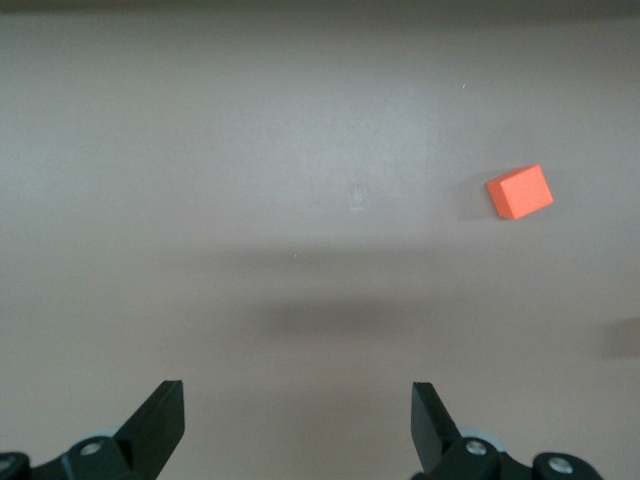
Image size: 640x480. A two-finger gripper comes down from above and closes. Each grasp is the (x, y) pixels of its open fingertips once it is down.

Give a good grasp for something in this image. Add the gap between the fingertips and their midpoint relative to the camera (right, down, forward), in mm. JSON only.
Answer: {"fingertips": [[484, 208], [548, 181]], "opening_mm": 85, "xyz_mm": [243, -62, 485]}

